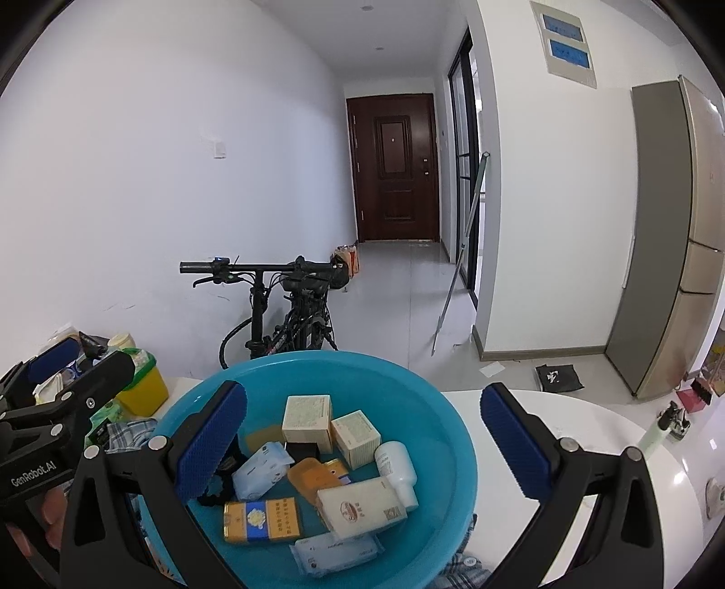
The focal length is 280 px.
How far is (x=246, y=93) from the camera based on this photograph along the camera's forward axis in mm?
1096

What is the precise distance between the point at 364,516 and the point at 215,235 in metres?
1.195

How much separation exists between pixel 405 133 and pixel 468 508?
4015 mm

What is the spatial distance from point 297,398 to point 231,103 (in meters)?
1.411

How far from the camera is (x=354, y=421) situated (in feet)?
1.048

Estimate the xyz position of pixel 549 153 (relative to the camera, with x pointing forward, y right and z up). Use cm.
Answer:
(97.3, 90.8, 72.0)

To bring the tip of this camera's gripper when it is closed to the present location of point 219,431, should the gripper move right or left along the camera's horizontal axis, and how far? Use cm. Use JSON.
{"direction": "left", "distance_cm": 5.1}

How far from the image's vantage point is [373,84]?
2.963 metres

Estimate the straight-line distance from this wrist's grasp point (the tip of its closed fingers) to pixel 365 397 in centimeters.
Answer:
23.6

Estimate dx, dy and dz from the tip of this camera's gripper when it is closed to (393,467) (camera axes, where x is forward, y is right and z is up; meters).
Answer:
(0.138, 0.034, -0.144)

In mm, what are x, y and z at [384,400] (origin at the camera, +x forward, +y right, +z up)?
(332, 29, -122)

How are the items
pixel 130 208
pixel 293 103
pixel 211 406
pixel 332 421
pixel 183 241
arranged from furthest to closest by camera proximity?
1. pixel 293 103
2. pixel 183 241
3. pixel 130 208
4. pixel 332 421
5. pixel 211 406

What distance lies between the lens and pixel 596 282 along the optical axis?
1193 mm

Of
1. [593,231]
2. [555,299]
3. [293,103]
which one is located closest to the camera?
[593,231]

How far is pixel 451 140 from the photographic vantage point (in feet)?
8.274

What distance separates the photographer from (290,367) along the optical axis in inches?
14.66

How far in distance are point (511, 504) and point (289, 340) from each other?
3.468 ft

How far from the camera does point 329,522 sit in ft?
0.666

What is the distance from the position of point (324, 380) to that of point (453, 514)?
0.817 feet

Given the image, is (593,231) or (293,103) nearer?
(593,231)

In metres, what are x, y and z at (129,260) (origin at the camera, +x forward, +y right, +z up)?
(0.640, -0.724, 0.132)

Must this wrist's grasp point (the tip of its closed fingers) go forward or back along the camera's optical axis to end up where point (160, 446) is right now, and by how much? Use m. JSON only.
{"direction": "back", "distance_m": 0.070}

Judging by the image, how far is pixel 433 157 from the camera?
132.87 inches

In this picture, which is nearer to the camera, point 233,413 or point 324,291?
point 233,413

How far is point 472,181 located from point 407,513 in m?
2.356

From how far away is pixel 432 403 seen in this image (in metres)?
0.283
